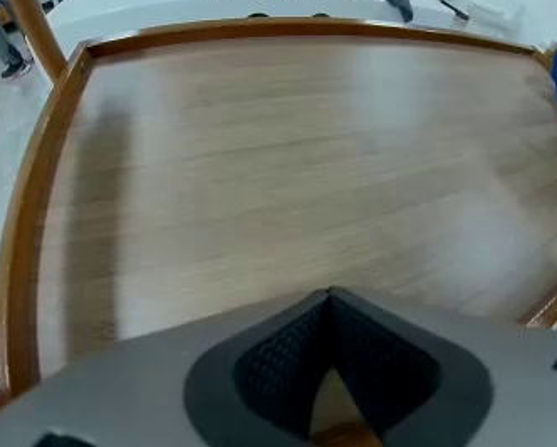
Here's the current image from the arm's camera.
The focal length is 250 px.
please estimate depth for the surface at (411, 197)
roughly 136 millimetres
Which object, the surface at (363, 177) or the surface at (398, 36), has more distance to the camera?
the surface at (398, 36)
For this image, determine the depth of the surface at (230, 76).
roughly 172 millimetres
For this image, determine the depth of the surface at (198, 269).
roughly 122 millimetres
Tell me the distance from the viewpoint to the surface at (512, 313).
roughly 107 millimetres
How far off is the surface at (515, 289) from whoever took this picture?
roughly 112 millimetres
